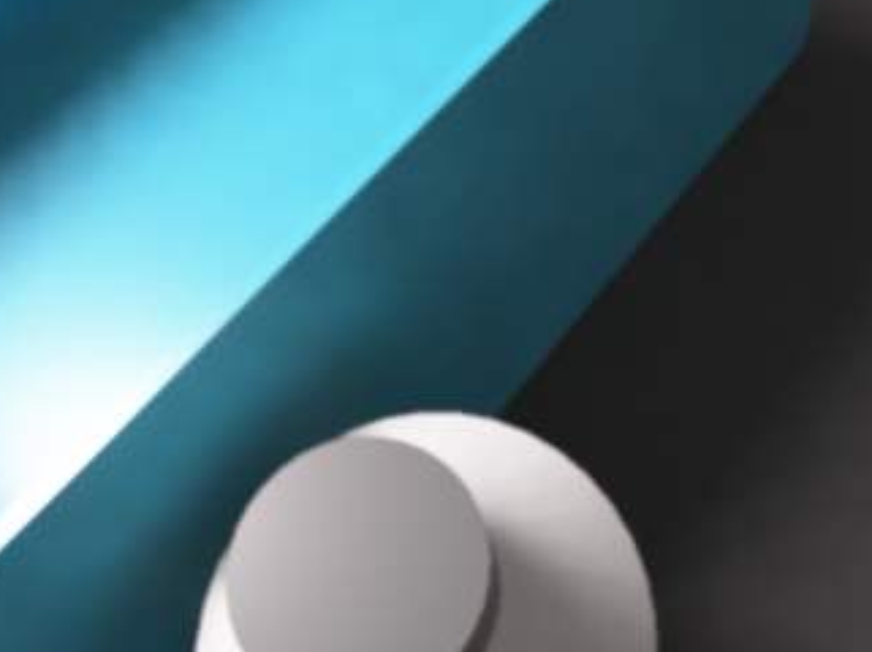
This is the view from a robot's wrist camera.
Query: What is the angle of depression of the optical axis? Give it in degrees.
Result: 62
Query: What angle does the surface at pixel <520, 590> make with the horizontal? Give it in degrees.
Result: 53
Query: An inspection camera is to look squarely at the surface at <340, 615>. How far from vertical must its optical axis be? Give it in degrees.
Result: 0
